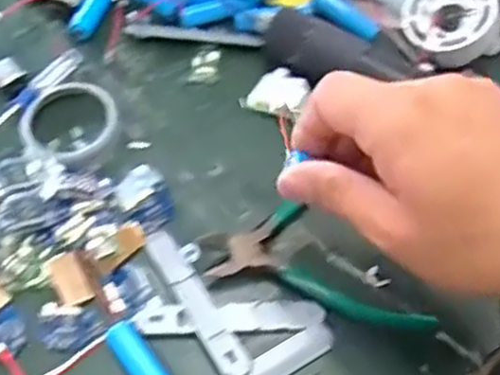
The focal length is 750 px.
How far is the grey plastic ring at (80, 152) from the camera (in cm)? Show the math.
Opposite edges: (18, 124), (120, 124)
True size ≈ 6.0 cm
Size in pixels = 120 - 18 = 102 px
Depth = focal length * true size / size in pixels = 750 * 6.0 / 102 = 44.1 cm
